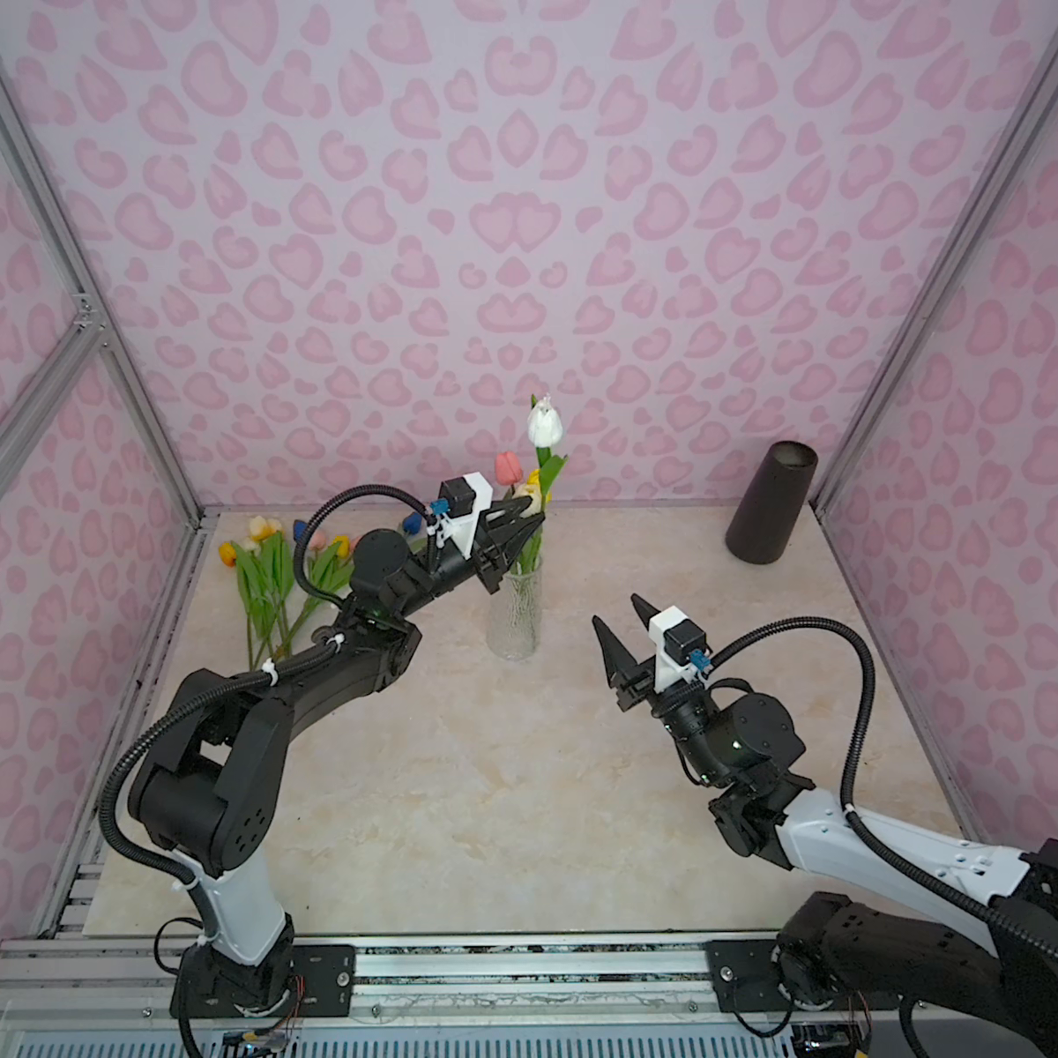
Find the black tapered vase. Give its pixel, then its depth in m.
(778, 486), 1.034 m
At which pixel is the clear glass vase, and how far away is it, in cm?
(514, 626), 101.2 cm
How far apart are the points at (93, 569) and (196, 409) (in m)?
0.305
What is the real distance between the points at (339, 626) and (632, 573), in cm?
60.8
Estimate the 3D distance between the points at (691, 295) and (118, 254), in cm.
80.6
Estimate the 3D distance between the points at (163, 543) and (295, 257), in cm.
56.0
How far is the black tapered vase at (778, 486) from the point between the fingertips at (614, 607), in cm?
46.6
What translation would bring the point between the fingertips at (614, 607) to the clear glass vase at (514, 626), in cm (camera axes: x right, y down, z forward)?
-9.5, 4.8, 27.2
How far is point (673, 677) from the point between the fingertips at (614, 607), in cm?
10.5
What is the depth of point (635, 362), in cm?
104.4
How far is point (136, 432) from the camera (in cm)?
108.2
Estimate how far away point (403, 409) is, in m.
1.102
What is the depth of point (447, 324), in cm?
99.8
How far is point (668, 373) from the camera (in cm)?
106.4
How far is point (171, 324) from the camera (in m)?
0.979
